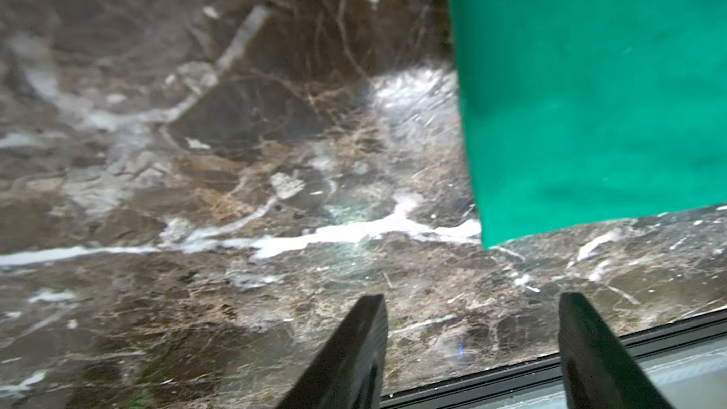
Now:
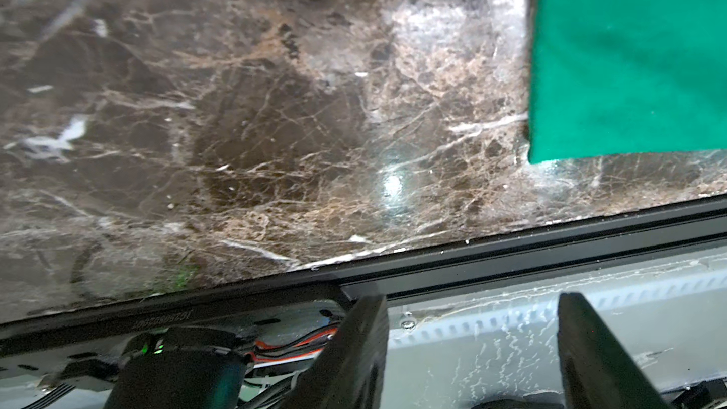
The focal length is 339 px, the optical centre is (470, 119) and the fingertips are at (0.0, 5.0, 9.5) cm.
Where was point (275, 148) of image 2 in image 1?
[215, 365]
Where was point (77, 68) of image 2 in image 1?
[47, 346]
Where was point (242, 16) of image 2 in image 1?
[191, 305]
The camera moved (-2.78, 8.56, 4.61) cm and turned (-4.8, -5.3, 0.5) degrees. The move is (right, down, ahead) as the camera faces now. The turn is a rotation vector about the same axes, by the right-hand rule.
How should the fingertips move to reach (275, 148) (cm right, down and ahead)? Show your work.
Match in image 1: (215, 365)
Lens distortion: small, but non-square pixels can throw off triangulation
Estimated depth ≈ 13.4 cm
Right of the camera = (x − centre x) × depth / focal length = (275 − 470) × 13.4 / 339 = -7.7 cm
Down from the camera = (y − centre y) × depth / focal length = (148 − 119) × 13.4 / 339 = 1.1 cm
Offset = (right, down, depth) − fingertips = (-7.7, 1.1, 13.4) − (0.0, 5.0, 9.5) = (-7.7, -3.9, 3.9) cm
Would closing now pinch that exact spot? no
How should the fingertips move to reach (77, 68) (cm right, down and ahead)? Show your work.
Match in image 1: (47, 346)
Lens distortion: small, but non-square pixels can throw off triangulation
Estimated depth ≈ 10.4 cm
Right of the camera = (x − centre x) × depth / focal length = (77 − 470) × 10.4 / 339 = -12.1 cm
Down from the camera = (y − centre y) × depth / focal length = (68 − 119) × 10.4 / 339 = -1.6 cm
Offset = (right, down, depth) − fingertips = (-12.1, -1.6, 10.4) − (0.0, 5.0, 9.5) = (-12.1, -6.6, 0.9) cm
Would closing now pinch that exact spot? no
